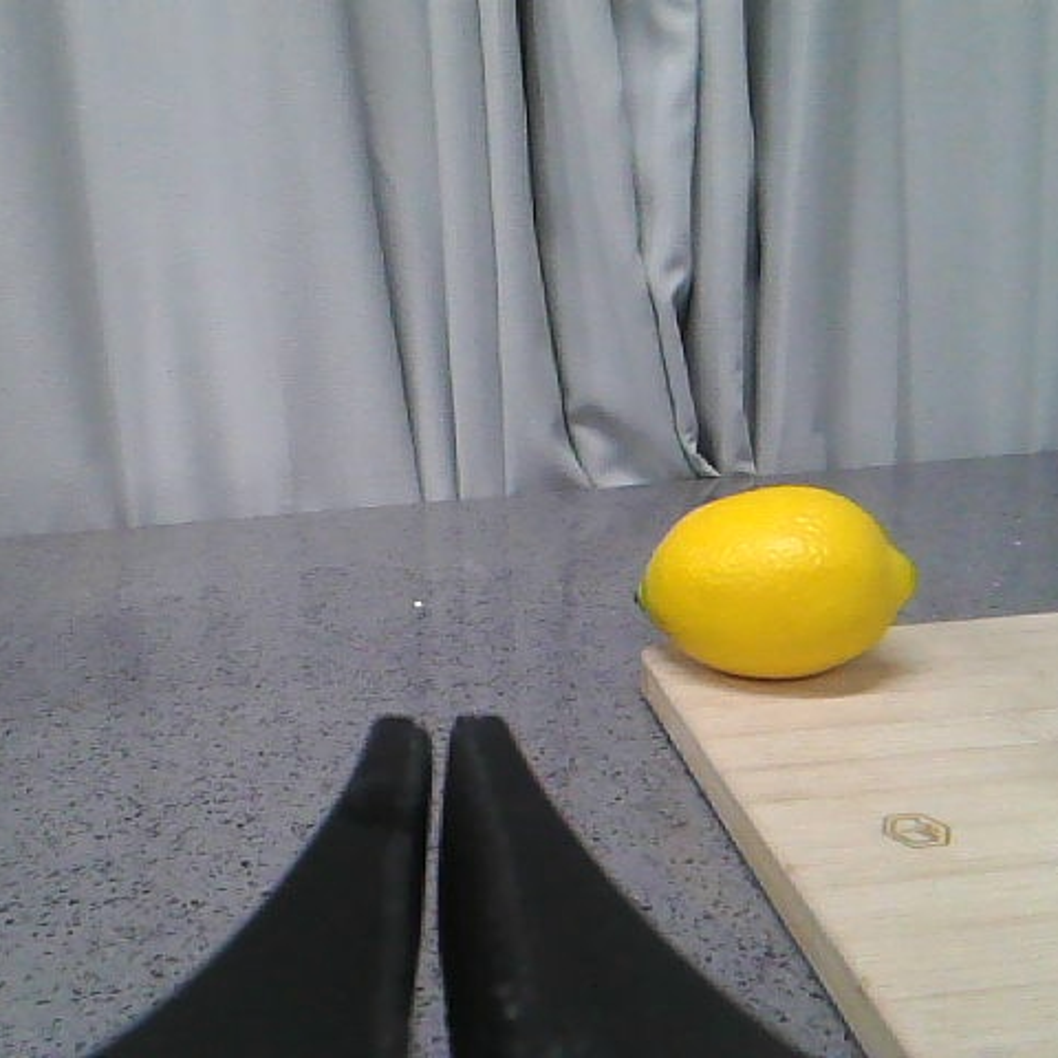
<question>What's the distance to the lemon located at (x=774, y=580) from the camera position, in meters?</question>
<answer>Somewhere near 0.356 meters.</answer>
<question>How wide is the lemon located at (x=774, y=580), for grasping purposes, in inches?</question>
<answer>Looks like 3.0 inches.</answer>
